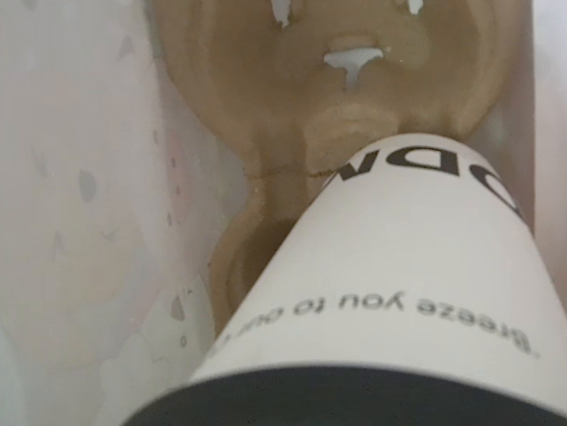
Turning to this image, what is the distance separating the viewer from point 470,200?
0.377 ft

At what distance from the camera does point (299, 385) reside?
0.06 m

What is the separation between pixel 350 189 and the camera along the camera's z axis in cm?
12.2

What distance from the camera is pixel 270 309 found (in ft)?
0.28

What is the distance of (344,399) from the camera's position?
6.2 centimetres

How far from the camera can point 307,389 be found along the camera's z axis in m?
0.06

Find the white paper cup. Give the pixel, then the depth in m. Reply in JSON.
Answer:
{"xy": [406, 285], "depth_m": 0.082}

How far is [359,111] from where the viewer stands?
188 mm
